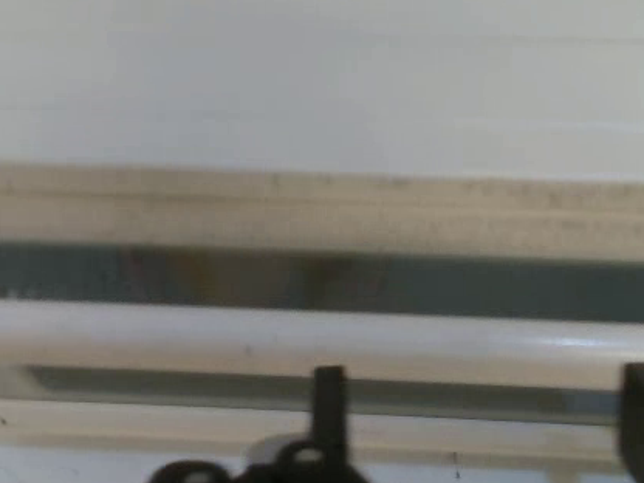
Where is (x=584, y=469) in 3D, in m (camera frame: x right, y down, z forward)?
(0.154, 0.134, 0.553)

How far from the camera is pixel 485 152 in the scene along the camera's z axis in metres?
0.315

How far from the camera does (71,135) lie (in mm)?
324

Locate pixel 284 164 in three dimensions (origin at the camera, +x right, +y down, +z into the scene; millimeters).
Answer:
(-13, -26, 315)

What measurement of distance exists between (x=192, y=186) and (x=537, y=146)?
0.387 ft

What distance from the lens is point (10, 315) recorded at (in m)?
0.291

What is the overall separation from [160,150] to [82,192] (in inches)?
1.29

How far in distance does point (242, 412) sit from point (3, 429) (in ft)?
0.450

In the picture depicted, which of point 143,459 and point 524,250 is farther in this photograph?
point 143,459

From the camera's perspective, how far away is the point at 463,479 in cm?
55.1

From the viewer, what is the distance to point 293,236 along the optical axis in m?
0.341

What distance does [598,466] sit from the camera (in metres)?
0.553

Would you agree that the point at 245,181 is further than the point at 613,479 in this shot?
No

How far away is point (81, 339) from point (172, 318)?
1.12 inches

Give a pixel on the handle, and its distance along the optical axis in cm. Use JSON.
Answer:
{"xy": [284, 335], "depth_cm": 28.2}

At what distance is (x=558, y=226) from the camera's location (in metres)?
0.328

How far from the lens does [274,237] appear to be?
342mm
